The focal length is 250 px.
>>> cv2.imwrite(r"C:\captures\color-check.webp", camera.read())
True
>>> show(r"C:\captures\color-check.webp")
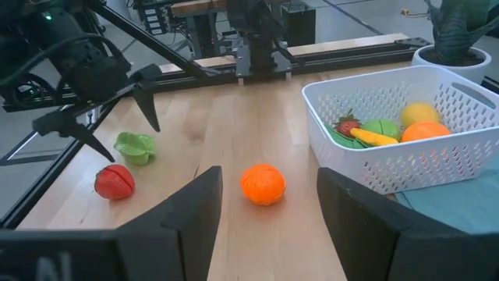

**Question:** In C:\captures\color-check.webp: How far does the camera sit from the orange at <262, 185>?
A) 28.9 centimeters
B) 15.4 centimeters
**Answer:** A

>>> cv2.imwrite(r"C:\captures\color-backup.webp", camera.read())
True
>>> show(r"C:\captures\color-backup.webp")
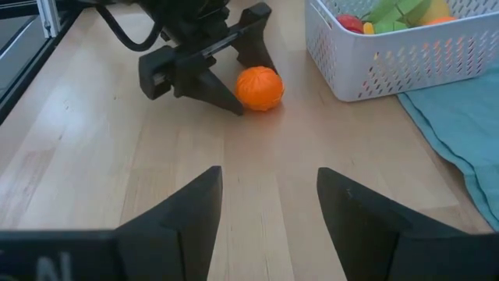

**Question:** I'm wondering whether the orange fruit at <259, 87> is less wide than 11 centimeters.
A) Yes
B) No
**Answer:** A

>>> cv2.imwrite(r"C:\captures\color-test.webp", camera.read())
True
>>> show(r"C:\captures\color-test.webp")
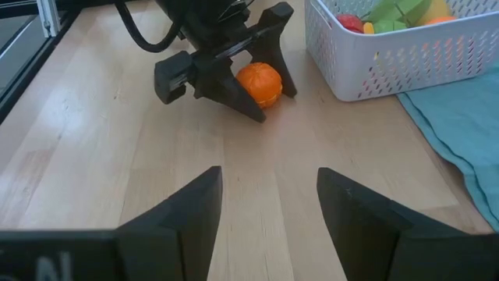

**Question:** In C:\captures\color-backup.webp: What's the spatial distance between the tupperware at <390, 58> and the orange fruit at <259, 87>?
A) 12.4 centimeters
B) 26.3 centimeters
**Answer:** A

